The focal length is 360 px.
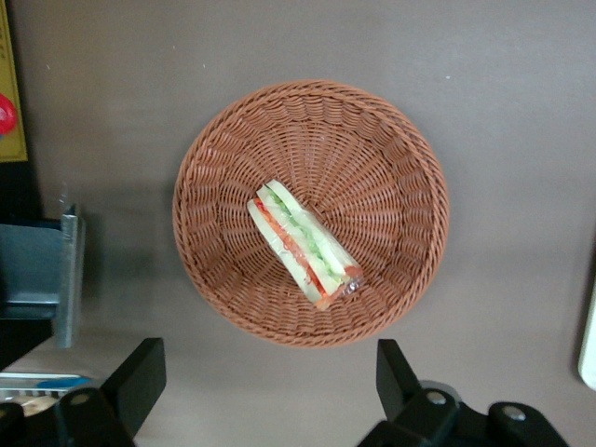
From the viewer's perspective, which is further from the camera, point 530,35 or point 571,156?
point 571,156

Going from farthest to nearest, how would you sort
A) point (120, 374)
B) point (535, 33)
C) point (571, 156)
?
point (571, 156)
point (535, 33)
point (120, 374)

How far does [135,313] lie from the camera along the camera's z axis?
492 mm

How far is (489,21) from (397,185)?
0.623 feet

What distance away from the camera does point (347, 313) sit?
433mm

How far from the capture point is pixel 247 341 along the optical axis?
49.1cm

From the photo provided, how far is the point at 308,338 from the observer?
41.9 cm

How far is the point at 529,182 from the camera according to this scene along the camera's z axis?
40.9cm

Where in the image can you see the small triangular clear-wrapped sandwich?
(303, 244)

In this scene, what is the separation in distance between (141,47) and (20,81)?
153 millimetres

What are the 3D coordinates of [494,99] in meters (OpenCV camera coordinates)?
(0.211, -0.140, 0.389)

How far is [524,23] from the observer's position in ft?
1.21

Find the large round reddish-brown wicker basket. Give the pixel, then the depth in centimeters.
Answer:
(391, 167), 40.6 centimeters

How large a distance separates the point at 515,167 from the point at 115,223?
48.6 centimetres

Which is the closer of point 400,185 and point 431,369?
point 400,185

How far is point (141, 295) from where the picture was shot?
484 mm

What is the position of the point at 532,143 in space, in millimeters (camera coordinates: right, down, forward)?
(257, -94, 399)

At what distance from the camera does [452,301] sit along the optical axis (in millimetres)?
455

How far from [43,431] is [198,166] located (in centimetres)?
31.1
